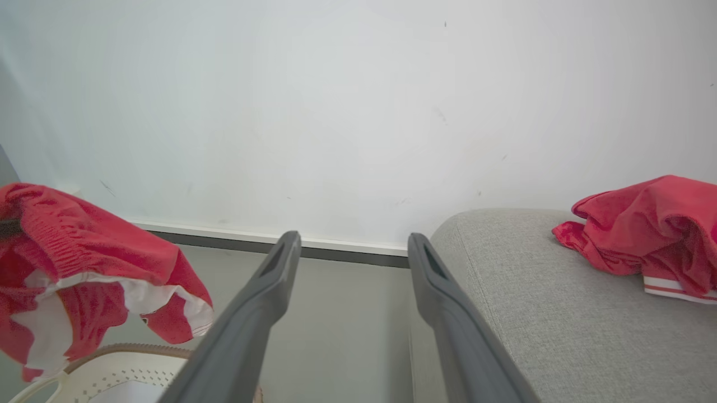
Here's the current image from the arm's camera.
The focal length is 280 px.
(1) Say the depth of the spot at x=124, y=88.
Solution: 61.9 cm
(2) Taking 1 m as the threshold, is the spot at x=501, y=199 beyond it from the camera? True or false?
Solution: False
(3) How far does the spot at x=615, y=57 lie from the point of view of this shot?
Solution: 48.6 cm
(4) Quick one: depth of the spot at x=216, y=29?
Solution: 54.2 cm
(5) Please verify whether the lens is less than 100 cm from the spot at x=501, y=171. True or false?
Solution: True
